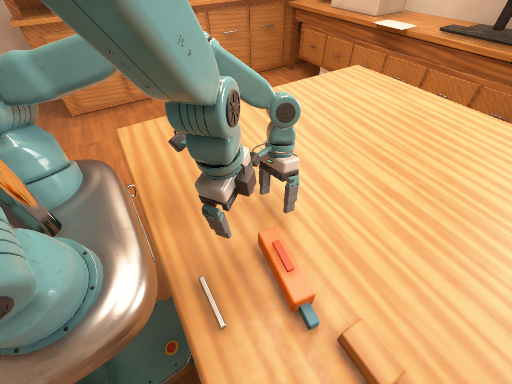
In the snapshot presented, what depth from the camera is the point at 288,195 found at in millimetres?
576

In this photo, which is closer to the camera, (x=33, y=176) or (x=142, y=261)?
(x=142, y=261)

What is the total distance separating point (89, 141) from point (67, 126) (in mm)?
462

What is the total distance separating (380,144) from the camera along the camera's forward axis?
0.906 meters

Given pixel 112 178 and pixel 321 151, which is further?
pixel 321 151

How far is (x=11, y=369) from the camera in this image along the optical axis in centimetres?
30.9

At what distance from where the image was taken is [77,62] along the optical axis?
1.373ft

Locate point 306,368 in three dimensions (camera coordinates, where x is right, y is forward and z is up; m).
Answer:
(0.089, 0.436, -0.310)

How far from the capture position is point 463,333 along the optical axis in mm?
470

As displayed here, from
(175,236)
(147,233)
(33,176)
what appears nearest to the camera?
(33,176)

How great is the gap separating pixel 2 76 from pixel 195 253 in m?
0.474

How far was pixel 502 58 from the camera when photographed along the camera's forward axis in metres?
1.634

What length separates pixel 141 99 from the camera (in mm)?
2925

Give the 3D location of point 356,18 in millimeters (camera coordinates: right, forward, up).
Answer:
(971, 2403, 1676)

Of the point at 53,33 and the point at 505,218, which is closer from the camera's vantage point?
the point at 505,218

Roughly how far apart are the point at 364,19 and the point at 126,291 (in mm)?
2913

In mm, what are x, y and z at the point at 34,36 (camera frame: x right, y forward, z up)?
(-1935, 2173, 1358)

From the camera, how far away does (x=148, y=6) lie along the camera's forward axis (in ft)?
0.467

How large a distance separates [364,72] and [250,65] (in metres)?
2.323

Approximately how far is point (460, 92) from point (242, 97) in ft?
7.178

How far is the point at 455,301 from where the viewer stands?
0.512 meters

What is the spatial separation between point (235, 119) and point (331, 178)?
1.834 ft

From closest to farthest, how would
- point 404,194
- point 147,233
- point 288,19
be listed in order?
point 404,194, point 147,233, point 288,19
